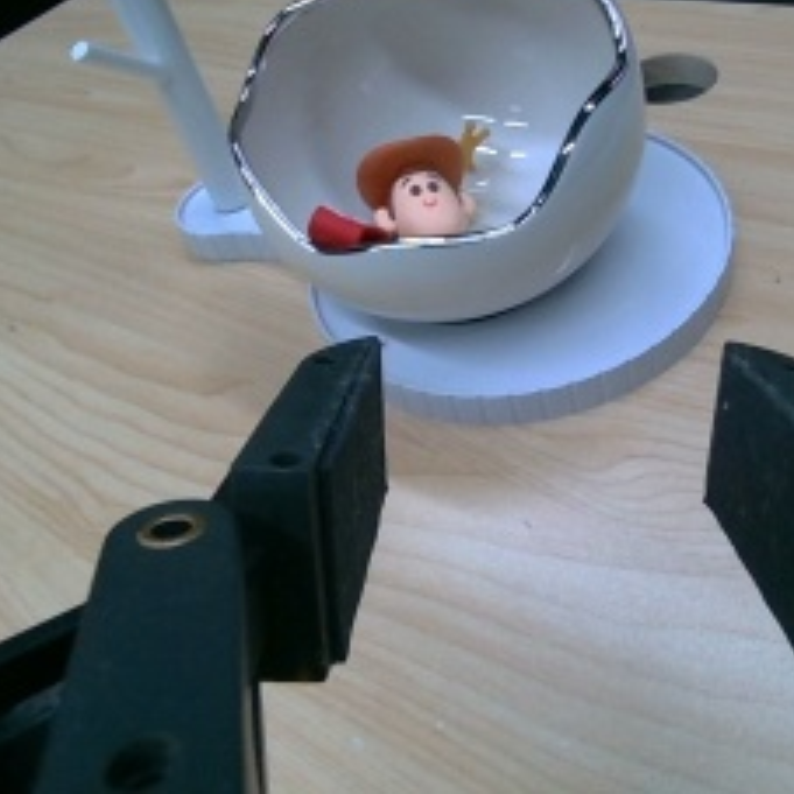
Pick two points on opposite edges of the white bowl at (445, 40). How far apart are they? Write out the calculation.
Real size ≈ 13.2 cm
Edges: (232, 138), (641, 138)
Size in the image = 641 − 232 = 409 px
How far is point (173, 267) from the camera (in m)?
0.357
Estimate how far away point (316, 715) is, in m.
0.207
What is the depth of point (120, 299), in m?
0.350
